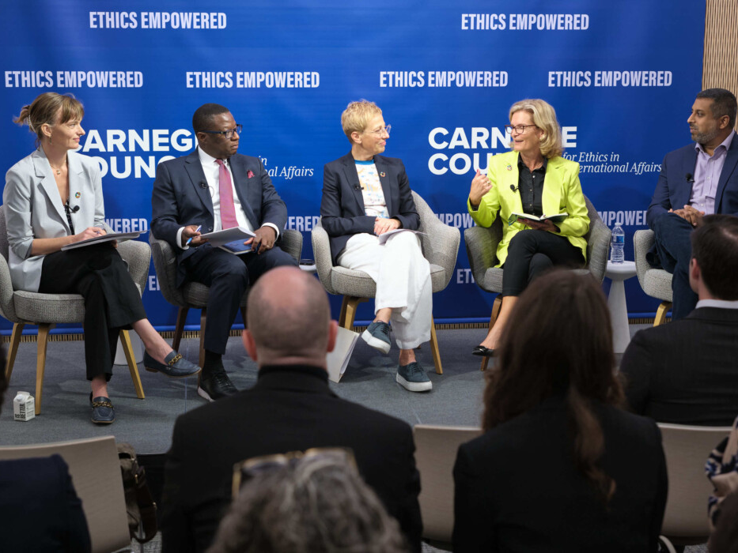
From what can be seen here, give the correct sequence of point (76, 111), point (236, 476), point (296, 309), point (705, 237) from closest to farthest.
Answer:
point (236, 476)
point (296, 309)
point (705, 237)
point (76, 111)

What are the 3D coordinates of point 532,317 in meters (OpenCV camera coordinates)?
(0.28, 0.07, 1.40)

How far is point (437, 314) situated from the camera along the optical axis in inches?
206

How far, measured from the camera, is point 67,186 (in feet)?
12.9

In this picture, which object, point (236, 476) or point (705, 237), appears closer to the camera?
point (236, 476)

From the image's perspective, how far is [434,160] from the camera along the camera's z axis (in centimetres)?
506

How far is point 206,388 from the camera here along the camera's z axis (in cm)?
380

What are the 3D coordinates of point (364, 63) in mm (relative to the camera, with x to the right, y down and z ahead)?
(-29, -1285, 4934)

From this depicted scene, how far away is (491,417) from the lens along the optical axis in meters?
1.46

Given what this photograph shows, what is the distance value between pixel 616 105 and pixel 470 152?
97cm

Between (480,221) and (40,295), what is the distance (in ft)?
7.39

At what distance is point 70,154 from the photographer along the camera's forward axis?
3.97 meters

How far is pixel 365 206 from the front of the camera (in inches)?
175

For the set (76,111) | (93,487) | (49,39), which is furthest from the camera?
(49,39)

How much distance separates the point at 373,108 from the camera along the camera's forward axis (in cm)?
444

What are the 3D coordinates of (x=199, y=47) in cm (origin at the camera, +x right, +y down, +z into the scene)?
(-99, -134, 480)

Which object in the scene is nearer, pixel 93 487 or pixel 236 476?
pixel 236 476

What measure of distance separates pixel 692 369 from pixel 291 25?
3.64 metres

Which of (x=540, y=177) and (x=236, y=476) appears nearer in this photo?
(x=236, y=476)

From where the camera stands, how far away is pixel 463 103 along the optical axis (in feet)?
16.5

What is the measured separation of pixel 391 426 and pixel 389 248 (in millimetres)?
2744

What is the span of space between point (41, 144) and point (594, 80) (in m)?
3.24

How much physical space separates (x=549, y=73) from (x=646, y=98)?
25.9 inches
